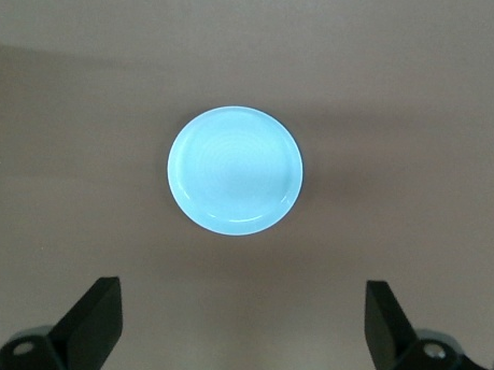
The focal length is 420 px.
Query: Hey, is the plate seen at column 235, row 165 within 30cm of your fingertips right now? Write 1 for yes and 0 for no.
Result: 0
